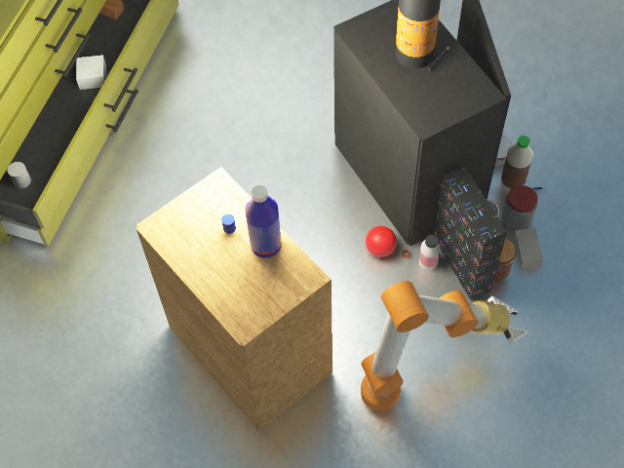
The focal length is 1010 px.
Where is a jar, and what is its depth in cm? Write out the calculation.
Position in the image: (520, 208)
Opposite edges: (512, 228), (526, 186)
Span in pixels = √((526 - 512)² + (228 - 186)²) = 44 px
Real span ≈ 11.5 cm
Depth = focal length · real span / span in pixels = 1010 · 11.5 / 44 = 264.0 cm
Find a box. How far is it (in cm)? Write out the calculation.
Position in the image: (468, 232)
Opposite edges: (441, 186), (494, 276)
Span in pixels = √((494 - 441)² + (276 - 186)²) = 104 px
Real span ≈ 25.1 cm
Depth = focal length · real span / span in pixels = 1010 · 25.1 / 104 = 243.8 cm
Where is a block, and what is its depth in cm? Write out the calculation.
Position in the image: (527, 249)
Opposite edges: (524, 229), (532, 267)
Span in pixels = √((532 - 524)² + (267 - 229)²) = 39 px
Real span ≈ 10.2 cm
Depth = focal length · real span / span in pixels = 1010 · 10.2 / 39 = 264.2 cm
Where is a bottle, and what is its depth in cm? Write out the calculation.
Position in the image: (517, 164)
Opposite edges: (505, 160), (530, 166)
Span in pixels = √((530 - 505)² + (166 - 160)²) = 26 px
Real span ≈ 6.4 cm
Depth = focal length · real span / span in pixels = 1010 · 6.4 / 26 = 248.6 cm
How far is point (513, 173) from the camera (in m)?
2.58
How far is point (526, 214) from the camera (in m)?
2.52
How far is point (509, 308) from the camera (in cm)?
235.7
